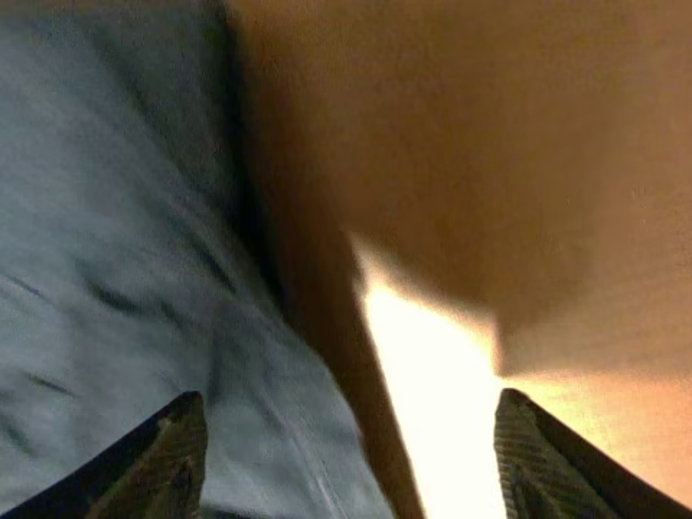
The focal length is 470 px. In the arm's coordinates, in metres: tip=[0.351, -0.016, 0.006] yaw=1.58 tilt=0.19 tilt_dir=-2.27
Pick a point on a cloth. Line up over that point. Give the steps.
Cloth: pixel (84, 304)
Where the gripper would land: (359, 377)
Error right in the picture ≈ -0.067 m
Error up in the picture ≈ 0.018 m
Picture right, in the arm's axes = (cos(yaw), sin(yaw)) = (cos(1.58), sin(1.58)) = (-0.009, 1.000)
Picture up, in the arm's axes = (-sin(yaw), cos(yaw)) = (-1.000, -0.009)
Move = error right × picture right + error up × picture up = -0.067 × (-0.009, 1.000) + 0.018 × (-1.000, -0.009) = (-0.017, -0.067) m
Target = tip + move = (0.351, -0.016) + (-0.017, -0.067) = (0.334, -0.083) m
Length of the move = √((-0.017)² + (-0.067)²) = 0.069 m
Lined up before moving (within 0.02 m)? 0.069 ≥ 0.02, so no
